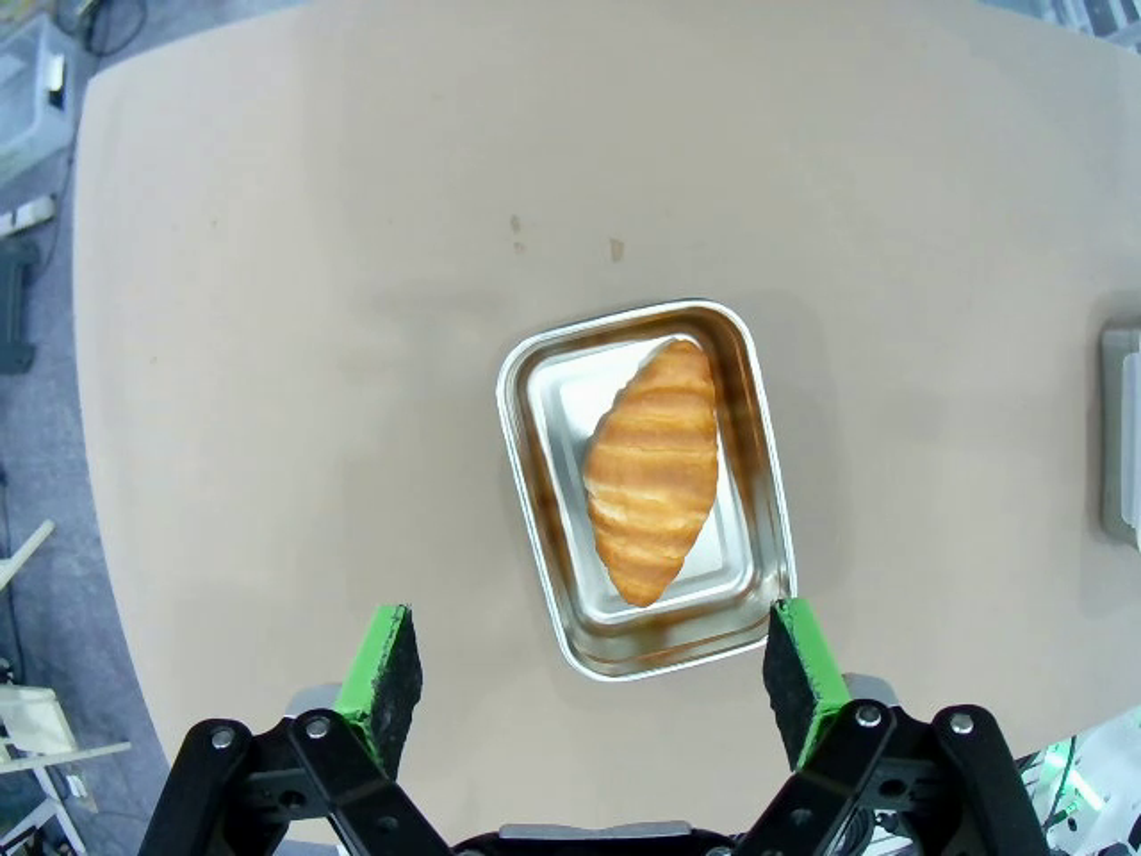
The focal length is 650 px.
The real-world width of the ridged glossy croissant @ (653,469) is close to 7.0 cm.
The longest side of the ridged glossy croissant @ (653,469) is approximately 13.5 cm.
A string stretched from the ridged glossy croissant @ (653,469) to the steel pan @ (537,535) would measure 7.3 cm.
